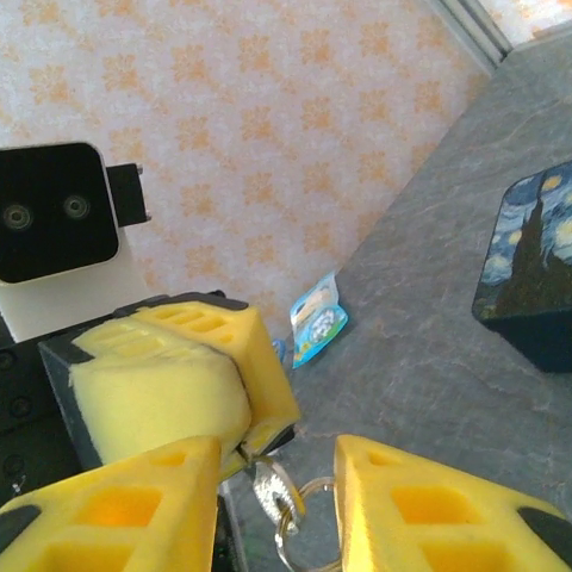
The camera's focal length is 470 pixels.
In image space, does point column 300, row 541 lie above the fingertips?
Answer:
No.
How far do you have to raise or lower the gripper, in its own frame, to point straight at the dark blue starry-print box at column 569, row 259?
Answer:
Down by 3.6 centimeters.
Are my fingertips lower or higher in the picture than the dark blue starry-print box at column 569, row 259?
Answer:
Lower.
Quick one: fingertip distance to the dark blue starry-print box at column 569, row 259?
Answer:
25.7 centimeters.
